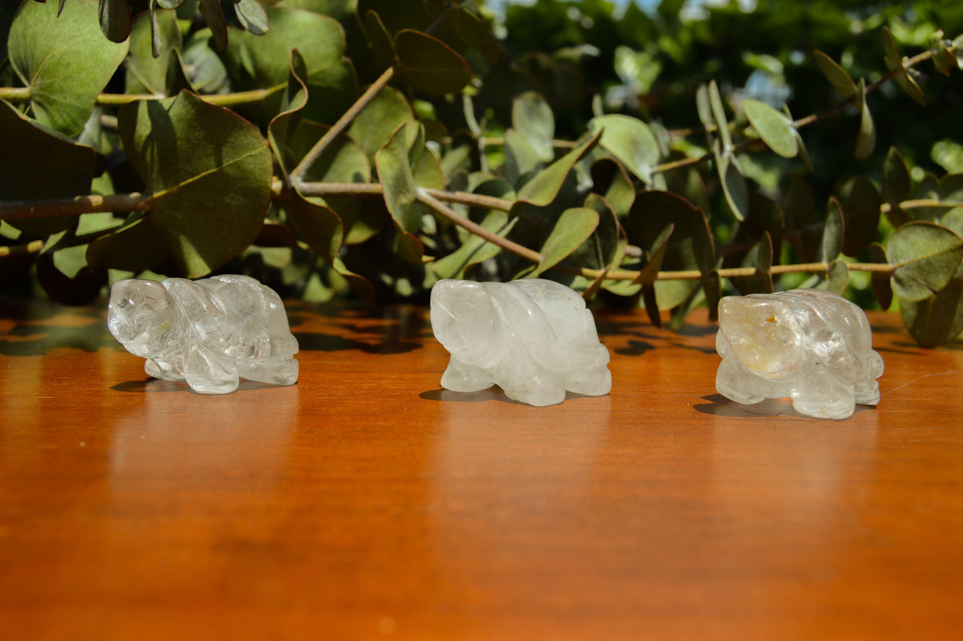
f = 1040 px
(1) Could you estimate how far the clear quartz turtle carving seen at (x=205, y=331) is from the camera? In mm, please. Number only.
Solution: 217
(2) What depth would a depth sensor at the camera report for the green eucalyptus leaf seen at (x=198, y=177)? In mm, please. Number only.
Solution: 228
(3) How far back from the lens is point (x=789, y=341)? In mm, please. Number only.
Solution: 206
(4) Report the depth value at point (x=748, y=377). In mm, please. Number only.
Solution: 212
